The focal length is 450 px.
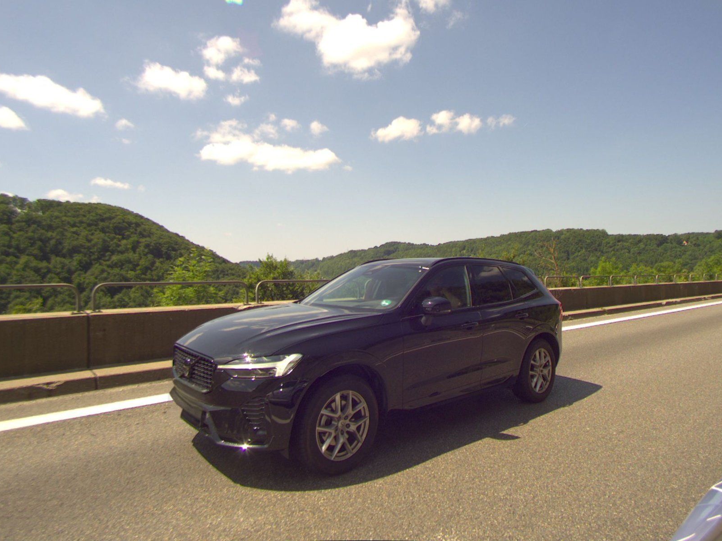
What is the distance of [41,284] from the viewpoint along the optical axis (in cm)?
599

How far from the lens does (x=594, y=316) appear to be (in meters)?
13.8

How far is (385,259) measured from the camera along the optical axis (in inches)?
209

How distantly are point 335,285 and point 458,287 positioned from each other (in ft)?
4.73

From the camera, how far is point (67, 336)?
6.00m

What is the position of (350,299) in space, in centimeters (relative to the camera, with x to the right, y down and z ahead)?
(-10, 28, 448)

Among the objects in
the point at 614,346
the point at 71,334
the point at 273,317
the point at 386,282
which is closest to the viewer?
the point at 273,317

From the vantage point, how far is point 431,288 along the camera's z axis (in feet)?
13.6

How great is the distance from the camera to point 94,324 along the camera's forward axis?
6.21 meters

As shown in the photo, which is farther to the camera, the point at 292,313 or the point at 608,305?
the point at 608,305

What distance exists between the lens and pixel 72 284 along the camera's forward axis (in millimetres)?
6223

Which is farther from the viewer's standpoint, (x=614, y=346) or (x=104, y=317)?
(x=614, y=346)

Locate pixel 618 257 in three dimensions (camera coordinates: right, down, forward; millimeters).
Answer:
(16145, -770, 27794)

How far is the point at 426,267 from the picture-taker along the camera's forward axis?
4.61 metres

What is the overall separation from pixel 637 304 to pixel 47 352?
58.8 feet

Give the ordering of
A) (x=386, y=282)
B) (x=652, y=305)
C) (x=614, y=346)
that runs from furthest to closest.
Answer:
(x=652, y=305) > (x=614, y=346) > (x=386, y=282)

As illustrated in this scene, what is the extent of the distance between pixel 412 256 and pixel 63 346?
4.72 metres

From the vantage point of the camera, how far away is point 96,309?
661cm

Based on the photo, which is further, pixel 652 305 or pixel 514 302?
pixel 652 305

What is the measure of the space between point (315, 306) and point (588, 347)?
648cm

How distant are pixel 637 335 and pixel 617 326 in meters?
1.55

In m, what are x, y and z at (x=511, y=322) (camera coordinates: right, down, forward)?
(1.61, 0.53, 4.76)

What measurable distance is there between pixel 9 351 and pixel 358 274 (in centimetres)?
444
